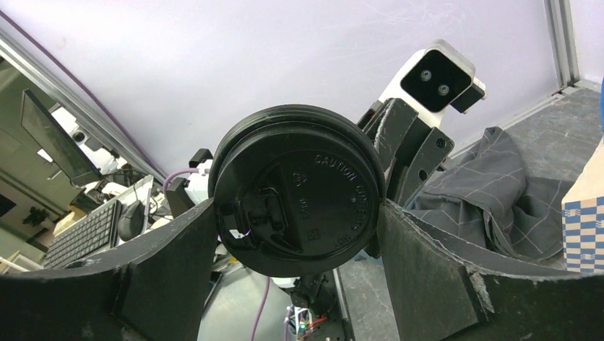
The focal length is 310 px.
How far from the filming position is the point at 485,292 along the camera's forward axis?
61 millimetres

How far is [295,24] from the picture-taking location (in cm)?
67.6

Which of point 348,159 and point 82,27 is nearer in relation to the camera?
point 348,159

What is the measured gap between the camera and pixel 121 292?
66 millimetres

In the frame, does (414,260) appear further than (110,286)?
Yes

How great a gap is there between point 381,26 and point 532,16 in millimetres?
350

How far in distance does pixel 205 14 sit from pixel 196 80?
0.146 m

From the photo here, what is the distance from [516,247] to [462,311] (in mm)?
595

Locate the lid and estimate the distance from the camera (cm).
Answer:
[306, 176], 14.0 cm

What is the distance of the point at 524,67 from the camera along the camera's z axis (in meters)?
0.768

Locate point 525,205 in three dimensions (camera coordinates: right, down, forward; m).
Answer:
(0.407, 0.064, 0.566)

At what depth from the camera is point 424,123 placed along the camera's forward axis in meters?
0.239

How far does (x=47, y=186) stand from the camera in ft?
14.460

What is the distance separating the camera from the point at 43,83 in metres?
0.681

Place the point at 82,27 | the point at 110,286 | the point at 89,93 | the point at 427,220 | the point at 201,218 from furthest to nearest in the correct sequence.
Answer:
1. the point at 89,93
2. the point at 82,27
3. the point at 427,220
4. the point at 201,218
5. the point at 110,286

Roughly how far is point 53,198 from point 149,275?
571.0 cm

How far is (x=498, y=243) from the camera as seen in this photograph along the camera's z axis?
0.524m

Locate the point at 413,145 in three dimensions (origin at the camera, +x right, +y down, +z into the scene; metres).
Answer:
(0.082, -0.018, 0.229)
